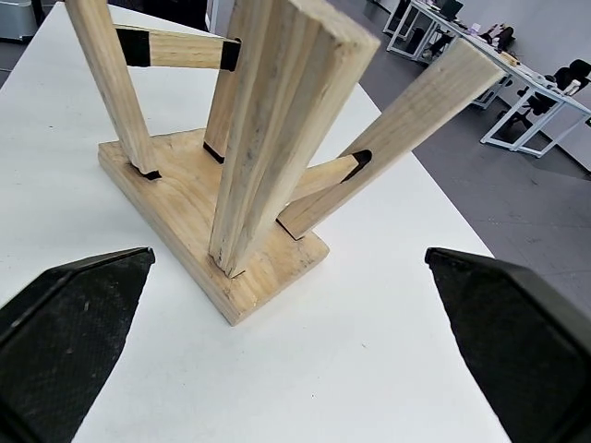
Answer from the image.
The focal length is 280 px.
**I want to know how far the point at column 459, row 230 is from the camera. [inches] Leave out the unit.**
19

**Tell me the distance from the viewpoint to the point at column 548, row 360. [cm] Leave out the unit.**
6

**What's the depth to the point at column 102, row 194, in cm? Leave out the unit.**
27

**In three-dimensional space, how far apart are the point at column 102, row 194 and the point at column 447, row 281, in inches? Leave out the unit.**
12

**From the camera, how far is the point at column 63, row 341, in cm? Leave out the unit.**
6

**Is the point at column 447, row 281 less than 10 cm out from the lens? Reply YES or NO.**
YES.

